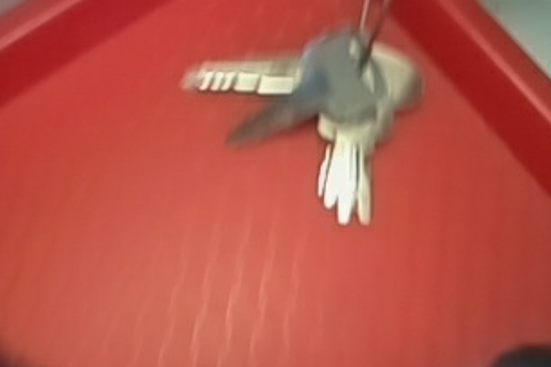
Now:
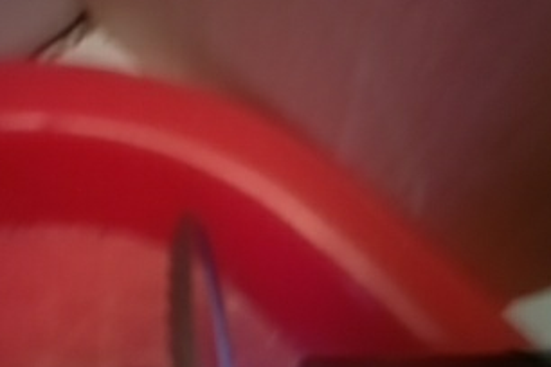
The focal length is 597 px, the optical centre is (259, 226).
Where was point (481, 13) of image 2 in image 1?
out of view
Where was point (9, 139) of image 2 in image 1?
out of view
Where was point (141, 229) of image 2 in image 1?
out of view
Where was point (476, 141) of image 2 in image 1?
out of view
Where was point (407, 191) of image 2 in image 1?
out of view
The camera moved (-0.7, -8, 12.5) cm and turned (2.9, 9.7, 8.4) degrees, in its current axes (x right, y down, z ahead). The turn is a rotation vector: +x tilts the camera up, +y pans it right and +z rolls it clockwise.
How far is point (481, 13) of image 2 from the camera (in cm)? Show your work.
Match in image 1: out of view, so can't triangulate
Depth by eye ≈ 4.2 cm
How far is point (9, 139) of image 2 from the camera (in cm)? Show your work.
Match in image 1: out of view, so can't triangulate
Depth by eye ≈ 7.4 cm
